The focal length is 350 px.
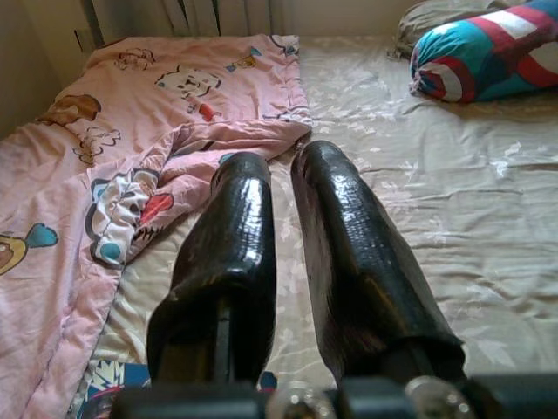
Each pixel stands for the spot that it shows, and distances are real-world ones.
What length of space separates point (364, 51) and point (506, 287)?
95.6 centimetres

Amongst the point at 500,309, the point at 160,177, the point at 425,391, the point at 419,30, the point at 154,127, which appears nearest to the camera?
the point at 425,391

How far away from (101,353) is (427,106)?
0.88 m

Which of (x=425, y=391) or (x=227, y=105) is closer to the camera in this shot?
(x=425, y=391)

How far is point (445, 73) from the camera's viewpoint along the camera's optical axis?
2.787ft

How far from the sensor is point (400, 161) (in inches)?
28.72

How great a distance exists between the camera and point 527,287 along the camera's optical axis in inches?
19.29

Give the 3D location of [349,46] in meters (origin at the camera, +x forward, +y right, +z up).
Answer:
(1.233, 0.246, 0.565)

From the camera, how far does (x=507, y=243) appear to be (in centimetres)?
55.4

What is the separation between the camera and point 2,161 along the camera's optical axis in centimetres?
69.4

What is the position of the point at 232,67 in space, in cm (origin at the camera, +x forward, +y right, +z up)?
(105.4, -14.1, 42.0)

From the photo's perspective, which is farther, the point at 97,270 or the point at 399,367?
the point at 97,270

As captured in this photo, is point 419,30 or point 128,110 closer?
point 128,110

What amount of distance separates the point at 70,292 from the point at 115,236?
0.319ft

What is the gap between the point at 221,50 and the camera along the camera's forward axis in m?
1.14

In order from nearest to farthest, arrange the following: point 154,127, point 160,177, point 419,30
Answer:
1. point 160,177
2. point 154,127
3. point 419,30

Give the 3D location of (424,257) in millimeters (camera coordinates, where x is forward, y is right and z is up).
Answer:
(534, 220, -76)

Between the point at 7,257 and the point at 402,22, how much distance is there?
119.0 cm

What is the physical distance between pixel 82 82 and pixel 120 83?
12.4cm

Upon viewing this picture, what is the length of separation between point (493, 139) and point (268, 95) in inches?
21.44

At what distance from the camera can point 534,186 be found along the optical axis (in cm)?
66.4

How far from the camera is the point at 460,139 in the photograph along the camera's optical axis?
787 millimetres

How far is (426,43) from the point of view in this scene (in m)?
0.88
